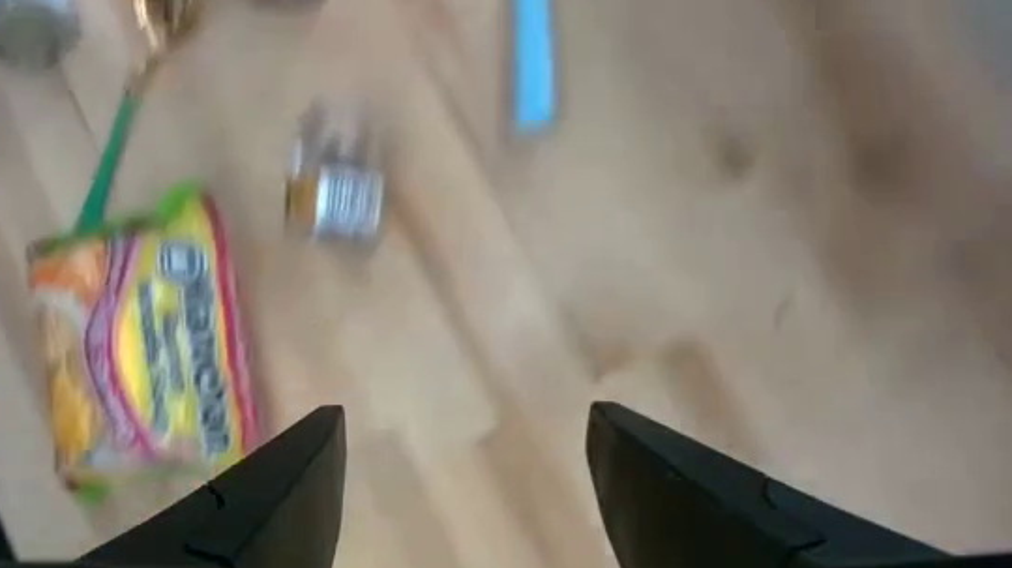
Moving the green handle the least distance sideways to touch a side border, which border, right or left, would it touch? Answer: left
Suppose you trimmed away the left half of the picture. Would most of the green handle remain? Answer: no
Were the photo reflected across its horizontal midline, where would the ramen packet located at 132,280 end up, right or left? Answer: left
